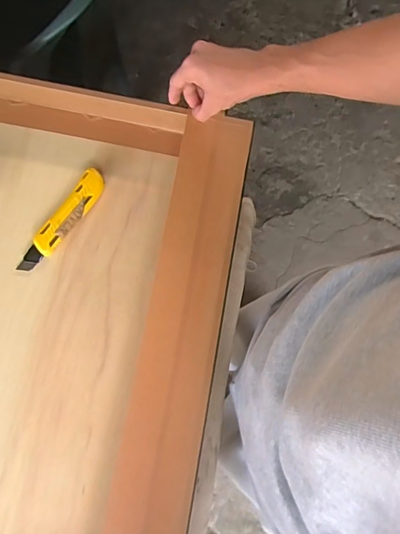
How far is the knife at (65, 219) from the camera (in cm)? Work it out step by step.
Edges: (101, 173), (23, 271)
Actual size across the line of sight ≈ 16.4 cm
Apparent size = √((101 − 23)² + (271 − 173)²) = 125 px
Focal length ≈ 420 px
Distance from the camera = focal length × actual size / apparent size = 420 × 16.4 / 125 = 55.1 cm
